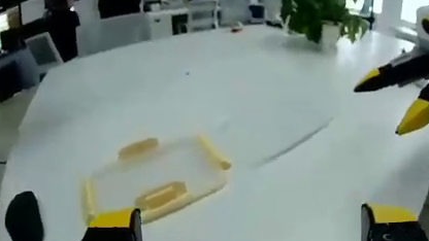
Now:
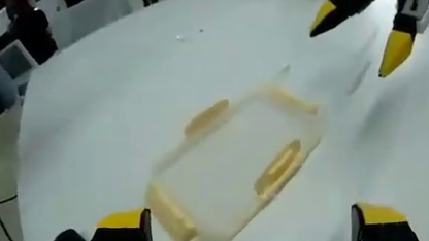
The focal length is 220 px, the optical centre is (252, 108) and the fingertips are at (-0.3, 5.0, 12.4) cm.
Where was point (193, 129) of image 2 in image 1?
[125, 154]
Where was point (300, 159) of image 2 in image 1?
[188, 198]
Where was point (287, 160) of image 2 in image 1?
[165, 194]
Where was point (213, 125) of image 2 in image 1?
[144, 157]
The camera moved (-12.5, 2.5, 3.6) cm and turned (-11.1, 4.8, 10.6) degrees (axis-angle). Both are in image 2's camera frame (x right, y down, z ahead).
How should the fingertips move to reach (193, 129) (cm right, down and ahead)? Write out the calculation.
Match in image 1: (125, 154)
Lens distortion: too large to triangulate
Estimated depth ≈ 21.9 cm
Right of the camera ≈ -6.0 cm
Down from the camera ≈ 2.2 cm
From the fingertips = (right, down, depth) - fingertips = (-6.0, 2.2, 21.9) - (-0.3, 5.0, 12.4) = (-5.7, -2.8, 9.5) cm
Between the fingers? no
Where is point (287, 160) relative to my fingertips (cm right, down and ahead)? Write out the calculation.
Match in image 1: (165, 194)
Lens distortion: too large to triangulate
Estimated depth ≈ 17.9 cm
Right of the camera ≈ 2.9 cm
Down from the camera ≈ 4.4 cm
From the fingertips = (right, down, depth) - fingertips = (2.9, 4.4, 17.9) - (-0.3, 5.0, 12.4) = (3.2, -0.6, 5.5) cm
Between the fingers? no
